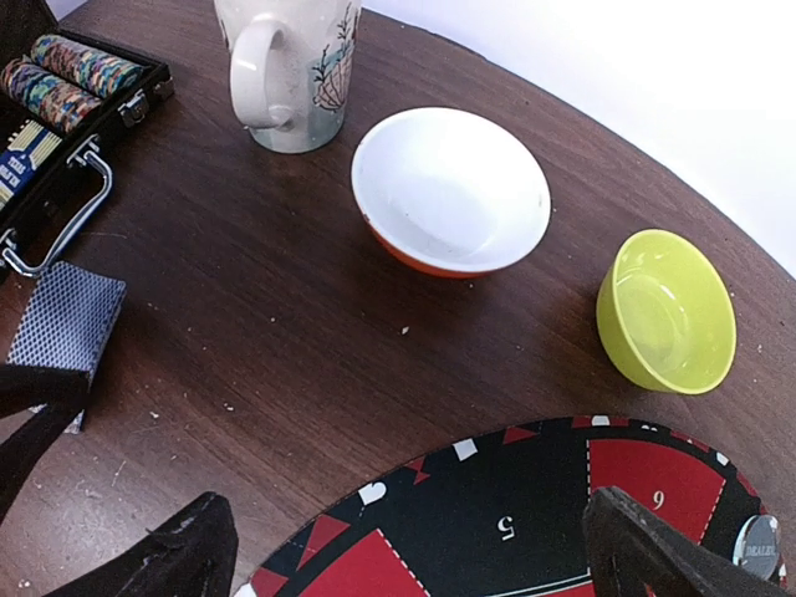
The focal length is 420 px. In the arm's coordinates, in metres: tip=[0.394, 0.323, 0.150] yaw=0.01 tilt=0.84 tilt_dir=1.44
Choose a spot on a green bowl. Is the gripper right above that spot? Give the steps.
Green bowl: at (664, 305)
Going straight down, the gripper lands at: (373, 495)
Offset right in the picture: about 0.212 m
Offset up in the picture: about 0.114 m
Picture right, in the arm's axes = (cos(yaw), sin(yaw)) = (cos(0.01), sin(0.01)) = (1.000, 0.010)
Picture up, in the arm's axes = (-sin(yaw), cos(yaw)) = (-0.010, 1.000)
Move = offset right * picture right + offset up * picture up = 0.212 * (1.000, 0.010) + 0.114 * (-0.010, 1.000) = (0.211, 0.116) m
Target = tip + move = (0.394, 0.323) + (0.211, 0.116) = (0.605, 0.439) m
Length of the move = sqrt(0.211^2 + 0.116^2) = 0.241 m
Lined up (within 0.02 m)? 0.241 >= 0.02, so no
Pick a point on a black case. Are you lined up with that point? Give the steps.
Black case: at (72, 156)
Going straight down, the gripper lands at: (373, 495)
Offset right in the picture: about -0.230 m
Offset up in the picture: about 0.204 m
Picture right, in the arm's axes = (cos(yaw), sin(yaw)) = (cos(0.01), sin(0.01)) = (1.000, 0.010)
Picture up, in the arm's axes = (-sin(yaw), cos(yaw)) = (-0.010, 1.000)
Move = offset right * picture right + offset up * picture up = -0.230 * (1.000, 0.010) + 0.204 * (-0.010, 1.000) = (-0.232, 0.202) m
Target = tip + move = (0.394, 0.323) + (-0.232, 0.202) = (0.162, 0.525) m
Length of the move = sqrt((-0.232)^2 + 0.202^2) = 0.308 m
Lined up (within 0.02 m)? 0.308 >= 0.02, so no
